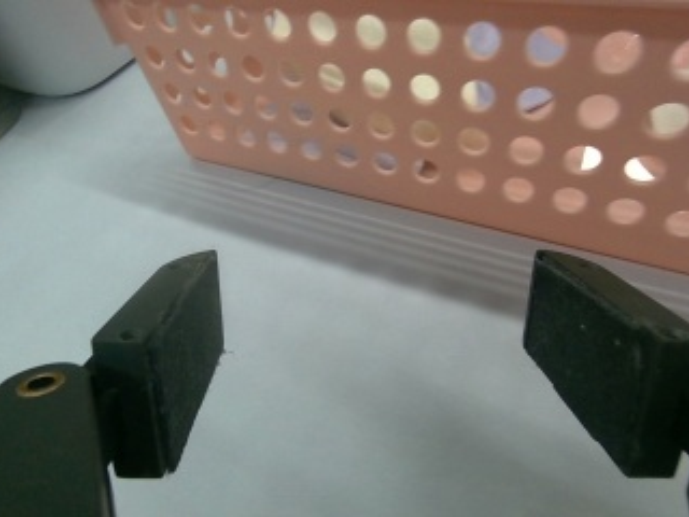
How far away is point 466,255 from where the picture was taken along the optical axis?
160 mm

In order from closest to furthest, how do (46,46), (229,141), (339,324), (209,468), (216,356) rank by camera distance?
1. (216,356)
2. (209,468)
3. (339,324)
4. (229,141)
5. (46,46)

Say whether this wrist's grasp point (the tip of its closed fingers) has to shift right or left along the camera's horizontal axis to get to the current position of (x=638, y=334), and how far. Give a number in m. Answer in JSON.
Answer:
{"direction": "right", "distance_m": 0.035}

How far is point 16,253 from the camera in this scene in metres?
0.194

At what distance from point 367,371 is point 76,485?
9.7cm

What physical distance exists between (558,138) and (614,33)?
0.030 m

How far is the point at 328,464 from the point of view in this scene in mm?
123

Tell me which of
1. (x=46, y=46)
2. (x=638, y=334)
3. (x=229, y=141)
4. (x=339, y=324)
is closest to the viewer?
(x=638, y=334)

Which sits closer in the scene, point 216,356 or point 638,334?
point 638,334

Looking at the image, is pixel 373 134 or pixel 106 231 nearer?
pixel 373 134

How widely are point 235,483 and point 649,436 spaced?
0.097m

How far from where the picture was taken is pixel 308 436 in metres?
0.128

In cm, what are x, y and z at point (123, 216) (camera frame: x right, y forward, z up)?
(-9.4, 19.8, 1.8)

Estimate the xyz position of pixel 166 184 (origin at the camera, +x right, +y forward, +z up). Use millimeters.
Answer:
(-80, 208, 33)

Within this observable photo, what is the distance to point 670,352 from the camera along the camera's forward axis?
0.210ft

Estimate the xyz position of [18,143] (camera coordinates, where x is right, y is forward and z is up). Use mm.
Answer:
(-177, 249, 63)

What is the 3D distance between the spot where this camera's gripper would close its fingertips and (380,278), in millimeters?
47

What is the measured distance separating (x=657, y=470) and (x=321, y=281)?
11.0 cm

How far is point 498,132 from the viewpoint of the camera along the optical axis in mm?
133

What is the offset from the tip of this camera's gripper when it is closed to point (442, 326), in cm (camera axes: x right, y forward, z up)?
(2.3, 3.2, -1.4)

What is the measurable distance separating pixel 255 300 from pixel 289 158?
59mm

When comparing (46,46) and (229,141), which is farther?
(46,46)

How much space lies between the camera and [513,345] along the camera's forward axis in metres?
0.137

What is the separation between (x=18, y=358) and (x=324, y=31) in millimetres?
148

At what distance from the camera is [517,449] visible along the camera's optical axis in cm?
11.9

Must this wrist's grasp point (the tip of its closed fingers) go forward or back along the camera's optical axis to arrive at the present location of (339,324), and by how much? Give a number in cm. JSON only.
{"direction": "forward", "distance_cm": 3.7}

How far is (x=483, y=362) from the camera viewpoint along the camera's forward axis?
0.442ft
